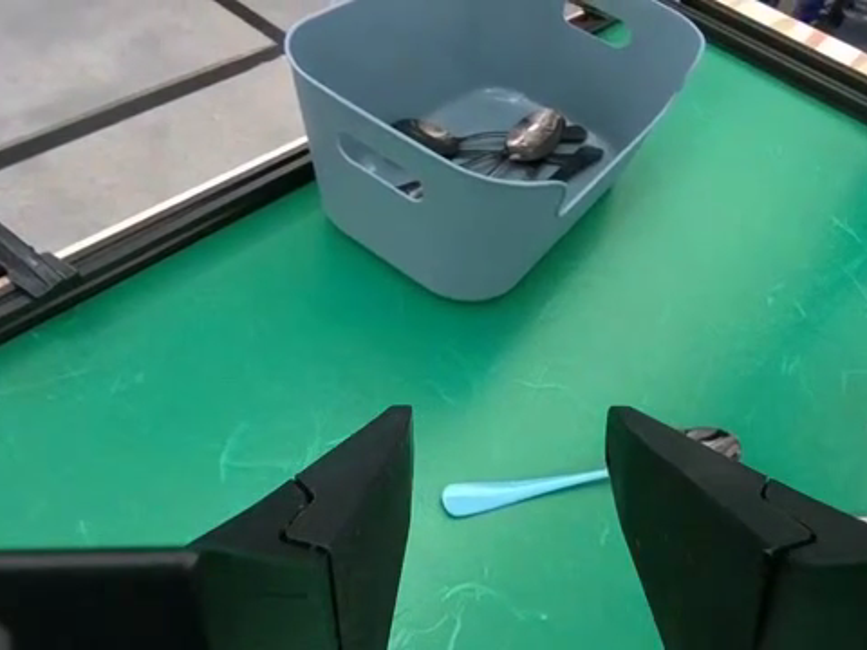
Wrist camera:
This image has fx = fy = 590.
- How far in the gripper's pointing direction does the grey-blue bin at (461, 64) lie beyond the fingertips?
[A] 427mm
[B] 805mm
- [A] 427mm
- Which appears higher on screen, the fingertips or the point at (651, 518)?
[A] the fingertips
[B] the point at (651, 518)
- [A] the fingertips
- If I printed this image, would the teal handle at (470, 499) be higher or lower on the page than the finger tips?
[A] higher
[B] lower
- [B] lower
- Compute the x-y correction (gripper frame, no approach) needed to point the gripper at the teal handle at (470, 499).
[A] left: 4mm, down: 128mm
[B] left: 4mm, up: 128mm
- [A] left: 4mm, down: 128mm
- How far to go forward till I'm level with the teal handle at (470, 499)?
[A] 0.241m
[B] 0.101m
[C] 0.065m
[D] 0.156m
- [D] 0.156m
